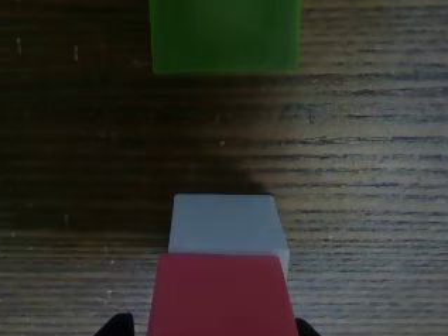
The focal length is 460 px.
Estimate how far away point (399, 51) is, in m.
0.105
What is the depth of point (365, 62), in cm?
10.6
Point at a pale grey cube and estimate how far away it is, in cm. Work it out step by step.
Location: (228, 227)
Edge pixels: (170, 221), (285, 237)
Apparent size = √((285 − 170)² + (237 − 221)²) = 116 px
Physical size ≈ 2.7 cm
Depth = focal length × physical size / apparent size = 460 × 2.7 / 116 = 10.7 cm
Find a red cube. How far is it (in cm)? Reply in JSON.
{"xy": [224, 323], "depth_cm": 7.9}
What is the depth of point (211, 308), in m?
0.082
